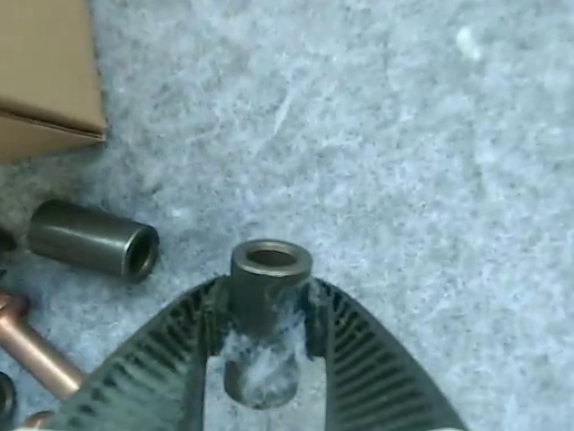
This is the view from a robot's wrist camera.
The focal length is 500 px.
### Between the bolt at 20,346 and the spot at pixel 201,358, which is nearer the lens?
The spot at pixel 201,358 is in front.

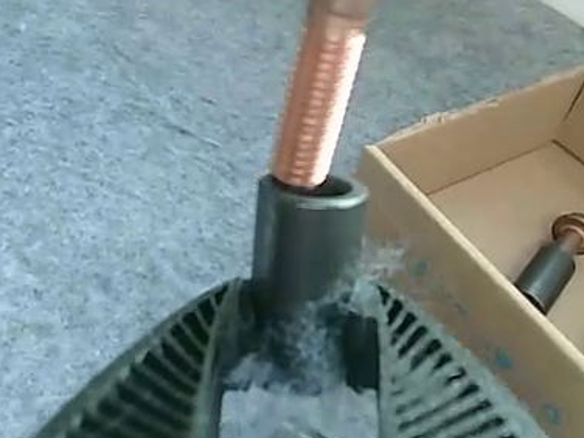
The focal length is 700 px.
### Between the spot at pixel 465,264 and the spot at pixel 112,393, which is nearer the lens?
The spot at pixel 112,393 is in front.

